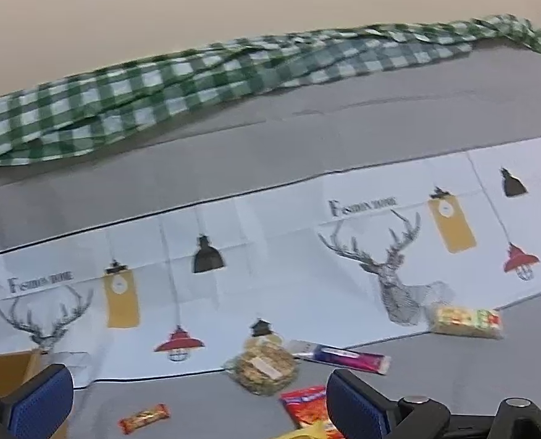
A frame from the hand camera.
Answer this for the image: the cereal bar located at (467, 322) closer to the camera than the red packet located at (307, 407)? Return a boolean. False
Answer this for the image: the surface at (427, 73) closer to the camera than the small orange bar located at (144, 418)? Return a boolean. False
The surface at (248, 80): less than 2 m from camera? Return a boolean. True
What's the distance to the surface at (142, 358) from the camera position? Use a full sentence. From the lens, the surface at (142, 358) is about 68 cm away.
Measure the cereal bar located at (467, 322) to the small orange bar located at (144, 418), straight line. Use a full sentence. Between the cereal bar located at (467, 322) and the small orange bar located at (144, 418), the distance is 49 cm.
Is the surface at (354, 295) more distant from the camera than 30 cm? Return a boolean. True
